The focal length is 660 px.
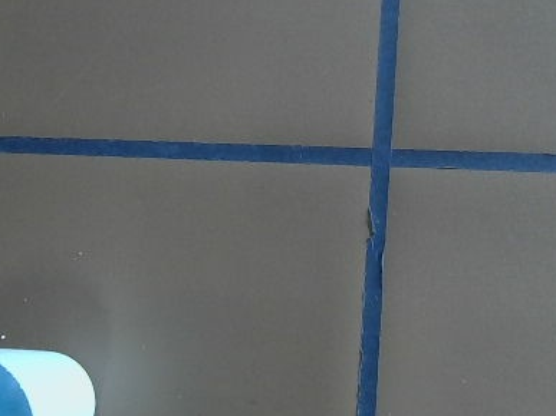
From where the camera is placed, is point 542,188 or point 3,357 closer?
point 3,357

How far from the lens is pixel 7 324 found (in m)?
0.39

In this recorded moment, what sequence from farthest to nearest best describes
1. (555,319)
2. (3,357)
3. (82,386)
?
(82,386) > (555,319) > (3,357)

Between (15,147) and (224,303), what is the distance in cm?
15.6

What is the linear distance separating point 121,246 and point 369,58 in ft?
0.58

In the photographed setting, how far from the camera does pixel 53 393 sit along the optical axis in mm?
324

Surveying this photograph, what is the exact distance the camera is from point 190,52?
388 mm

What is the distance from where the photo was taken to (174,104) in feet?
1.27

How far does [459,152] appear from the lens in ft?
1.18

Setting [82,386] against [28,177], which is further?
[28,177]

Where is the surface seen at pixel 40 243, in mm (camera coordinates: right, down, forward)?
(-138, 21, 391)

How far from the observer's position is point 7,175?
39.8cm

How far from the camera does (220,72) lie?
0.38 meters

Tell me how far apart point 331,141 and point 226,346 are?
128 mm

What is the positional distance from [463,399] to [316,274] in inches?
4.03

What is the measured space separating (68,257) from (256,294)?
11.3 cm

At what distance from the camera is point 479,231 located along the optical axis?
35.3cm

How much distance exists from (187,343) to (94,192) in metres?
0.10

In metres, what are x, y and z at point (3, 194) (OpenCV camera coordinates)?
(-0.161, -0.008, 0.397)

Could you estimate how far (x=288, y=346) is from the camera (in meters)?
0.36

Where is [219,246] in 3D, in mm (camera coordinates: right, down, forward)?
(-33, 22, 374)

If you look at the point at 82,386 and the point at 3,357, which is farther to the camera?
the point at 82,386

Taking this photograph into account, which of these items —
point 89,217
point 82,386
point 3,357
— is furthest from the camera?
point 89,217
